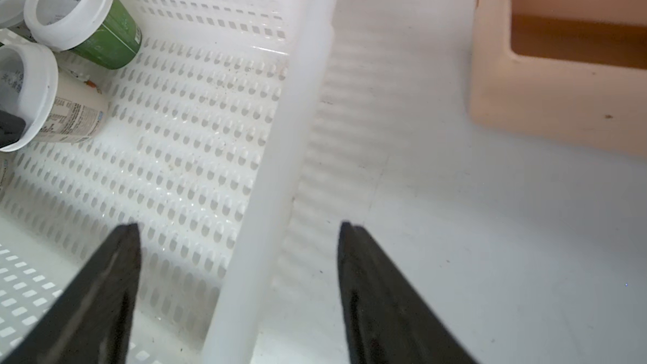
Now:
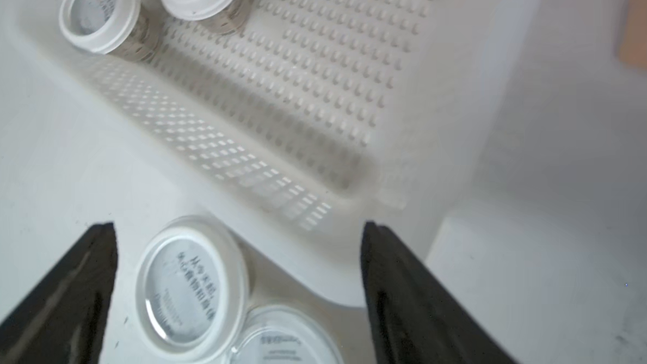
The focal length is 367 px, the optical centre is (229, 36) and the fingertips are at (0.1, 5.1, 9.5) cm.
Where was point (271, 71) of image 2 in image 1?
[125, 192]
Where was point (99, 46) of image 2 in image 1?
out of view
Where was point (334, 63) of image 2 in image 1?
[190, 171]
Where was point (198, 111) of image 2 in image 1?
[42, 261]
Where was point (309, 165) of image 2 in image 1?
[165, 312]
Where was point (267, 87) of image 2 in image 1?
[121, 214]
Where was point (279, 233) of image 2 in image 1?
out of view
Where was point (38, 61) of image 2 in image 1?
out of view
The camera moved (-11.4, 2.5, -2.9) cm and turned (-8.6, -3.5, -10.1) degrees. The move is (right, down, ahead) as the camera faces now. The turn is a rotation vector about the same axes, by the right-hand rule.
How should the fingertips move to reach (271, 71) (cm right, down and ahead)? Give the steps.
Same point in image 1: (125, 192)
Lens distortion: small
Without the rotation = (125, 192) rotated by (8.6, 3.5, 10.1) degrees = (134, 112)
Parallax in x = 134 - 271 = -137 px
Pixels from centre = 134 - 229 = -95 px
Depth = (focal length · move right - pixels from centre · move ahead) / parallax = (367 · (-11.4) - (-95) · (-2.9)) / (-137) = (-4183.8 - 275.5) / (-137) = -4459.3 / (-137) = 32.5 cm
Right of the camera ≈ 3.7 cm
Down from the camera ≈ 2.9 cm
From the fingertips = (right, down, depth) - fingertips = (3.7, 2.9, 32.5) - (0.1, 5.1, 9.5) = (3.6, -2.2, 23.0) cm
Would the fingertips close on that exact spot? no
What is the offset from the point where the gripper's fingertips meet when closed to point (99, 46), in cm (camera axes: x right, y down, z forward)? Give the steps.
Same point in image 1: out of view, so can't triangulate
Estimated depth ≈ 30.1 cm
Right of the camera = (x - centre x) · depth / focal length = (99 - 229) · 30.1 / 367 = -10.7 cm
Down from the camera = (y - centre y) · depth / focal length = (46 - 36) · 30.1 / 367 = 0.8 cm
From the fingertips = (right, down, depth) - fingertips = (-10.7, 0.8, 30.1) - (0.1, 5.1, 9.5) = (-10.8, -4.3, 20.6) cm
Would the fingertips close on that exact spot? no
